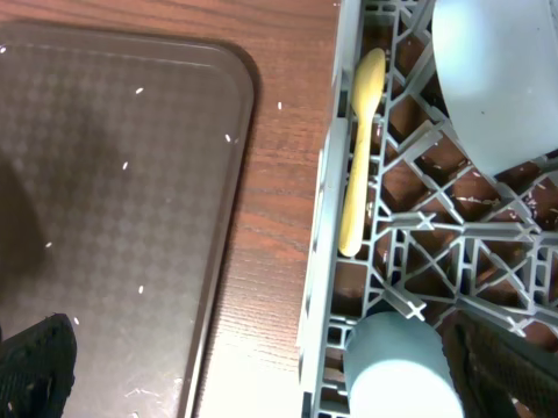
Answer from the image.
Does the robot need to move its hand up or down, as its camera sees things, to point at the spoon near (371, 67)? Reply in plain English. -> For the fingers to point right at the spoon, the wrist-cam view says move up.
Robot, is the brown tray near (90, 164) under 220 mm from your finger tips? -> no
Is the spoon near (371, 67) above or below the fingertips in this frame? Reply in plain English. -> The spoon near (371, 67) appears above the fingertips in the frame.
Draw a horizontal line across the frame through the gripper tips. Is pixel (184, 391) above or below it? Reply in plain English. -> In the frame, pixel (184, 391) is below the gripper tips.
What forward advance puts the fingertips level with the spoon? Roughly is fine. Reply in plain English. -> The fingertips would come level with the spoon after a forward move of 227 mm.
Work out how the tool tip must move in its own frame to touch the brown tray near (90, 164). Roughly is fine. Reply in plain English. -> Using the gripper's own axes, the move from the fingertips to the brown tray near (90, 164) is 154 mm to the left, 38 mm down and 263 mm forward.
